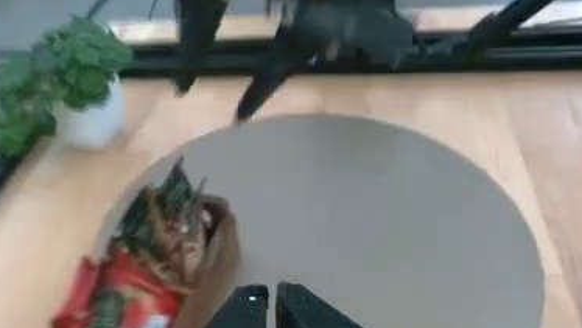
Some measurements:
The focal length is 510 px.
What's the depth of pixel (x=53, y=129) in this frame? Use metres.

Approx. 0.50 m.

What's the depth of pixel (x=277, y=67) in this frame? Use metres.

Approx. 0.29 m.

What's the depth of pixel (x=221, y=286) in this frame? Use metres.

Approx. 0.40 m.

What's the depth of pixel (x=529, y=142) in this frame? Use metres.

Approx. 0.54 m.

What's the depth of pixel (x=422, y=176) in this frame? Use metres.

Approx. 0.50 m.

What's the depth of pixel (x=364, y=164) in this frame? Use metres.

Approx. 0.52 m.

